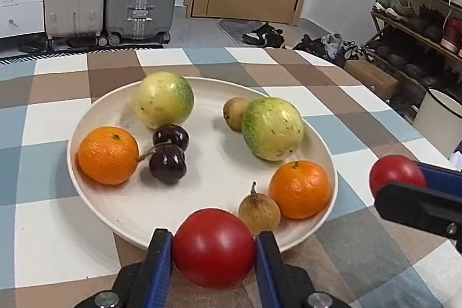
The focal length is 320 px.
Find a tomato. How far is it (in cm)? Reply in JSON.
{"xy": [214, 249], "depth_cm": 10.9}
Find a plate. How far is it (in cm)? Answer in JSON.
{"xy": [223, 169], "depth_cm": 24.6}
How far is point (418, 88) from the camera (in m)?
1.257
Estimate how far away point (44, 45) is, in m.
1.338
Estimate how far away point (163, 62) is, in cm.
38.4
